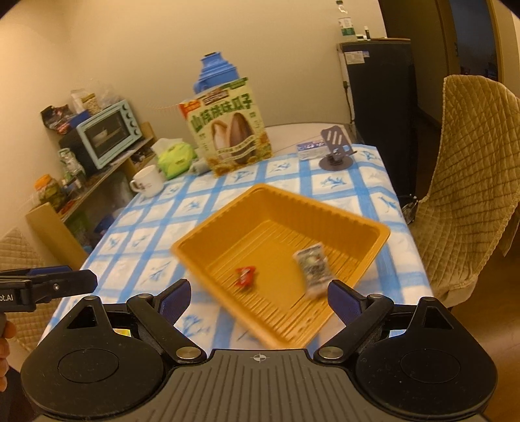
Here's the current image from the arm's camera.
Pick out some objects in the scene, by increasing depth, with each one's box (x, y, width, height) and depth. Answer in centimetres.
- clear snack packet: [293, 243, 42, 55], 34.2 cm
- red candy packet: [236, 266, 20, 21], 36.4 cm
- orange plastic tray: [172, 184, 218, 165], 46.3 cm
- yellow snack bag: [178, 78, 94, 99], 60.3 cm
- blue white box: [296, 136, 34, 24], 61.0 cm
- white mug: [130, 165, 34, 33], 70.9 cm
- black refrigerator: [339, 39, 79, 156], 72.3 cm
- green tissue pack: [158, 142, 39, 38], 78.8 cm
- plastic bottle: [336, 0, 21, 42], 79.7 cm

